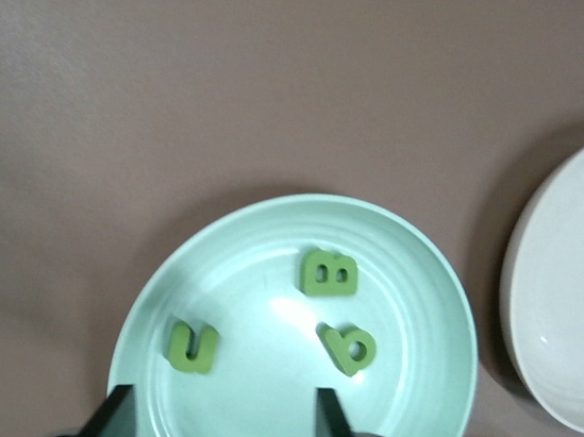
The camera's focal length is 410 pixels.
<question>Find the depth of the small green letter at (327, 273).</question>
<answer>The camera is 22.1 cm from the small green letter at (327, 273).</answer>
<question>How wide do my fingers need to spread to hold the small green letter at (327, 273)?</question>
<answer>I'd say 3.1 cm.</answer>
